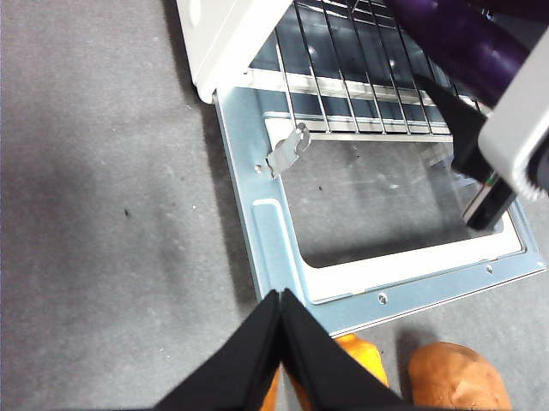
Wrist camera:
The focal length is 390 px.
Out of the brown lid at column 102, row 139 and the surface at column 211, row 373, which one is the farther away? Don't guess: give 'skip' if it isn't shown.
skip
